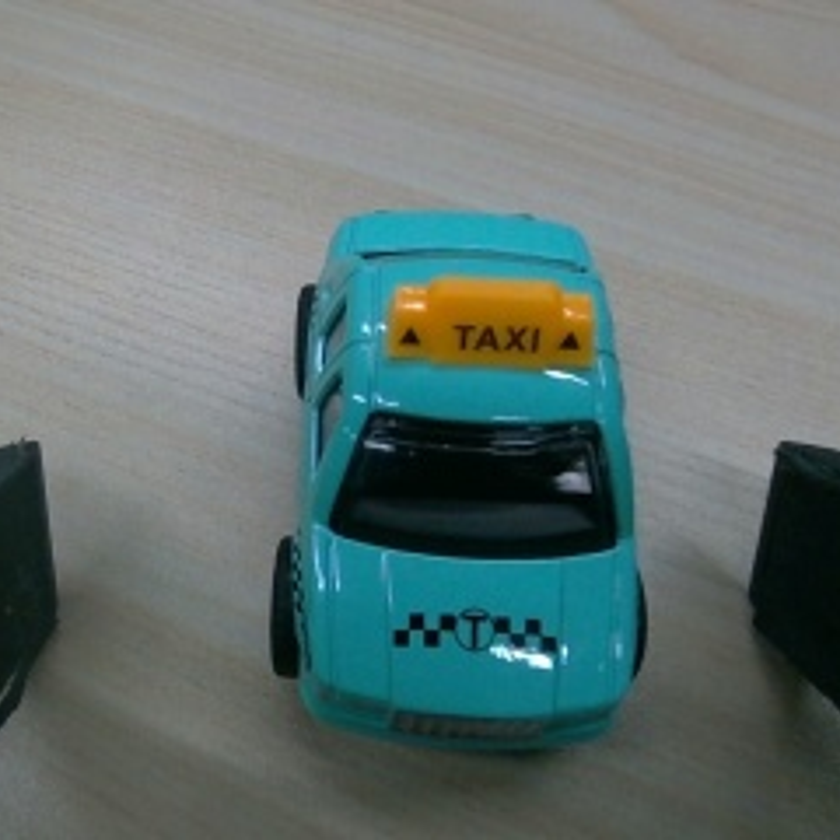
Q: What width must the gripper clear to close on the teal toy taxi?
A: Roughly 3.3 centimeters
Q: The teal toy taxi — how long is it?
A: Roughly 6.1 centimeters
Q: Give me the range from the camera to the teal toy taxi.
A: Roughly 7.5 centimeters
